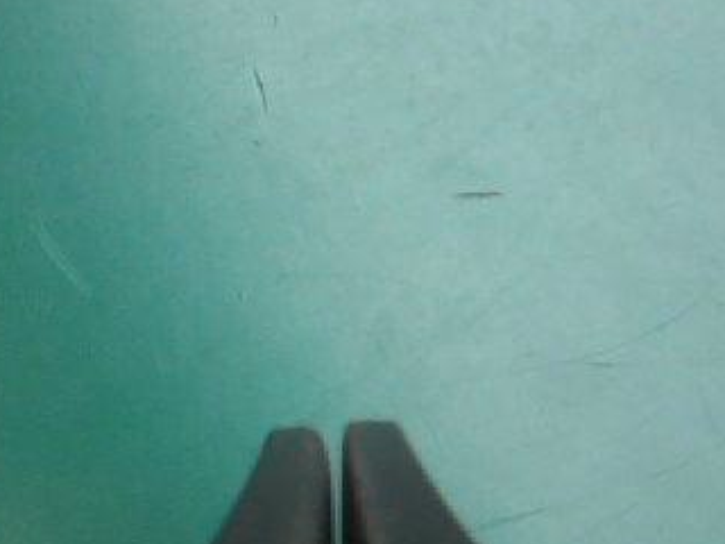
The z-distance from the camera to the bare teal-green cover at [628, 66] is 23.5 cm.
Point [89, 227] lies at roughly 22.7 cm from the camera.
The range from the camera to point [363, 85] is 23.5 cm.
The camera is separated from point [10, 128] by 23.3 cm.
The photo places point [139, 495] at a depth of 21.5 cm.
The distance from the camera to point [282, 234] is 22.7 cm.
